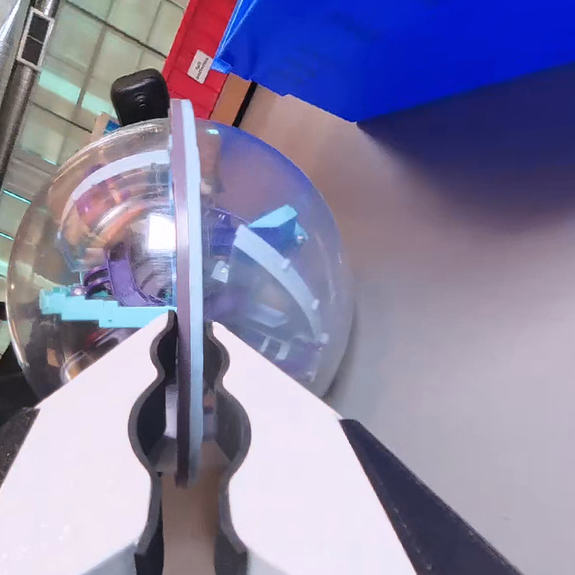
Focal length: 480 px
[INFO] the surface at x=75, y=268 distance from lens: 15.8 cm.
[INFO] the surface at x=119, y=159 → the surface at x=58, y=225 length: 3.2 cm.
[INFO] depth separation the surface at x=364, y=526 to the surface at x=344, y=50: 17.3 cm.
